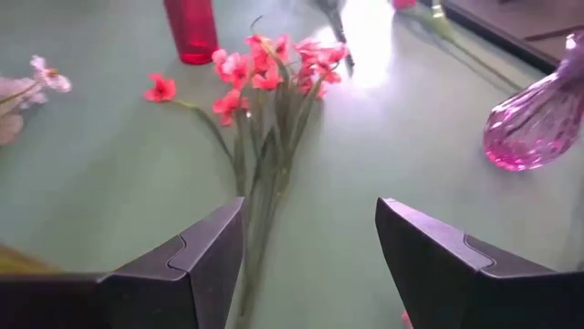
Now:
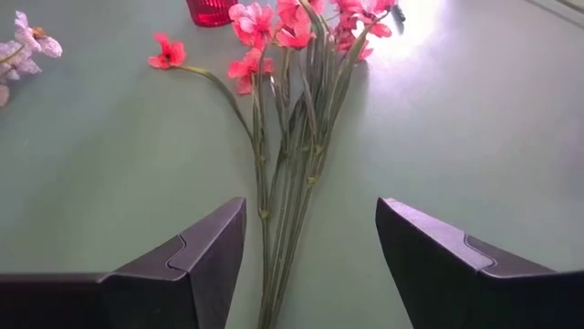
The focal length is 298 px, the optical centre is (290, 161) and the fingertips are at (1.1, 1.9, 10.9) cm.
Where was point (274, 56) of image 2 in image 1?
[249, 95]
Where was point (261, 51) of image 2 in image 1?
[240, 91]
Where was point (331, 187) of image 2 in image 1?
[296, 201]
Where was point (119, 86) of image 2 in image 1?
[120, 116]
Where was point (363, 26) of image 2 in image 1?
[319, 75]
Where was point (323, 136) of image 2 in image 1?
[287, 161]
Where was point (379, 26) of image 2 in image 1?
[331, 75]
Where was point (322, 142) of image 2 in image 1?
[286, 165]
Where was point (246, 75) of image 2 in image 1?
[228, 111]
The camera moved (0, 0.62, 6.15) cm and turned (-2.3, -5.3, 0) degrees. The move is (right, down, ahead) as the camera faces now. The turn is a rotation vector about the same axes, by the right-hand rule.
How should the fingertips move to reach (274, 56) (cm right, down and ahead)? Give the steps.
Match in image 1: (249, 95)
Lens distortion: small
With the camera's turn undone = (249, 95) rotated by (2.3, 5.3, 0) degrees = (277, 83)
Parallax in y = 83 - 56 = 27 px
Pixels from centre = 83 - 161 = -78 px
Depth = (focal length * move down - pixels from centre * move ahead) / parallax = (298 * 0.62 - (-78) * 6.15) / 27 = (184.76 - (-479.7)) / 27 = 664.46 / 27 = 24.6 cm
Right of the camera = (x - centre x) * depth / focal length = (274 - 290) * 24.6 / 298 = -1.3 cm
Down from the camera = (y - centre y) * depth / focal length = (56 - 161) * 24.6 / 298 = -8.7 cm
From the fingertips = (right, down, depth) - fingertips = (-1.3, -8.7, 24.6) - (1.1, 1.9, 10.9) = (-2.4, -10.6, 13.7) cm
Between the fingers? no
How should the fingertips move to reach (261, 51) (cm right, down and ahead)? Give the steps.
Match in image 1: (240, 91)
Lens distortion: small
With the camera's turn undone = (240, 91) rotated by (2.3, 5.3, 0) degrees = (268, 79)
Parallax in y = 79 - 51 = 28 px
Pixels from centre = 79 - 161 = -82 px
Depth = (focal length * move down - pixels from centre * move ahead) / parallax = (298 * 0.62 - (-82) * 6.15) / 28 = (184.76 - (-504.3)) / 28 = 689.06 / 28 = 24.6 cm
Right of the camera = (x - centre x) * depth / focal length = (261 - 290) * 24.6 / 298 = -2.4 cm
Down from the camera = (y - centre y) * depth / focal length = (51 - 161) * 24.6 / 298 = -9.1 cm
From the fingertips = (right, down, depth) - fingertips = (-2.4, -9.1, 24.6) - (1.1, 1.9, 10.9) = (-3.5, -11.0, 13.7) cm
Between the fingers? no
